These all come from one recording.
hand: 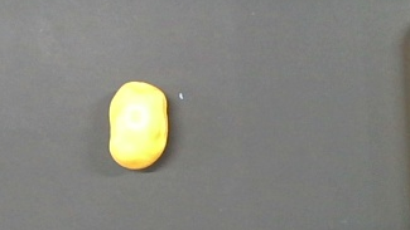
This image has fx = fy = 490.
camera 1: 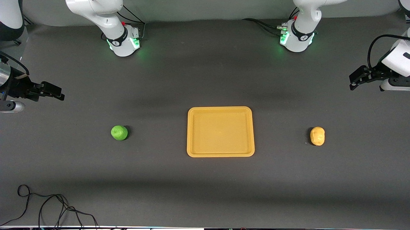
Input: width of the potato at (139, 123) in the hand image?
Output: 61 millimetres.
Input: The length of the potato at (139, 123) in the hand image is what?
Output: 93 millimetres.
